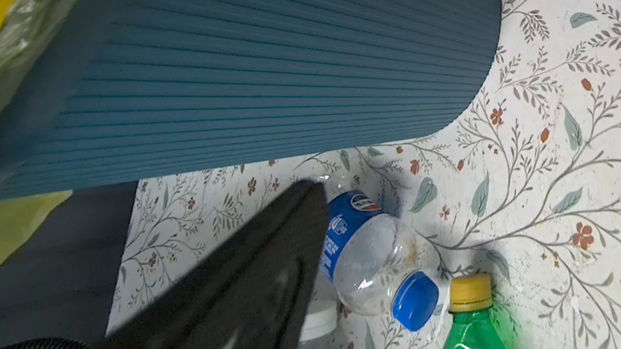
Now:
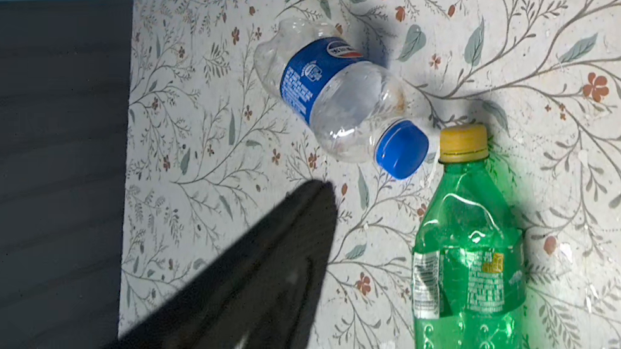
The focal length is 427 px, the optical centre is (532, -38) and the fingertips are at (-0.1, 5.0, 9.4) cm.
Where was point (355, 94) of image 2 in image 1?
[373, 246]
